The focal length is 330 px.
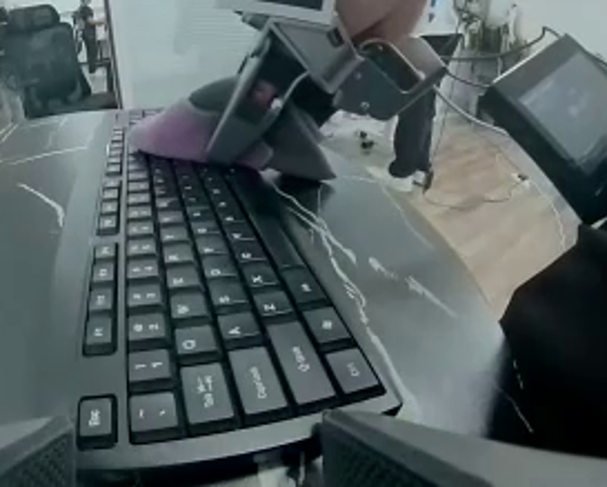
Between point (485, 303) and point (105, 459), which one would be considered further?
point (485, 303)

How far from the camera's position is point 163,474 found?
89 millimetres

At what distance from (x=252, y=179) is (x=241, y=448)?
0.200 meters

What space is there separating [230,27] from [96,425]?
6.827 feet

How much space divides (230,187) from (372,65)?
0.417ft

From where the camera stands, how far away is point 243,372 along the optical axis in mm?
119

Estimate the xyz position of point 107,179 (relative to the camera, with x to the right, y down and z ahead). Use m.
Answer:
(-0.148, -0.052, 0.226)

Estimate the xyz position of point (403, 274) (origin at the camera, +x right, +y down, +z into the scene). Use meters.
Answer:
(0.063, 0.019, 0.215)

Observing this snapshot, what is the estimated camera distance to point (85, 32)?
1.855 m

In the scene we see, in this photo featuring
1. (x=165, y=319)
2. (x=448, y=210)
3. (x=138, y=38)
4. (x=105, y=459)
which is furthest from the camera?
(x=448, y=210)

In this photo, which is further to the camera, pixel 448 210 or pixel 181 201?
pixel 448 210

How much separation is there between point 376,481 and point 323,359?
68 mm

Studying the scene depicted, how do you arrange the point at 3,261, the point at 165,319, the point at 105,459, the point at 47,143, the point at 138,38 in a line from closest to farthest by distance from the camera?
the point at 105,459 < the point at 165,319 < the point at 3,261 < the point at 47,143 < the point at 138,38

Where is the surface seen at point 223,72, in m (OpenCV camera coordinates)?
(-0.423, -1.008, 1.813)

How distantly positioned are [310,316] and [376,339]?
0.041 metres

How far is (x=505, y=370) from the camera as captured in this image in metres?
0.165

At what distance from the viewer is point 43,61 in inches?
59.98

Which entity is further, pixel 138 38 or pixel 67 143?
pixel 138 38

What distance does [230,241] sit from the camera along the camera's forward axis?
18.6 centimetres

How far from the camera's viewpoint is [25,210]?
0.217m

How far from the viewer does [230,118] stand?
0.739ft

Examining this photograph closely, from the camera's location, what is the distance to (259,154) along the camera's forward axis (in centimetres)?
26.1

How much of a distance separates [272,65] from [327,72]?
0.119ft
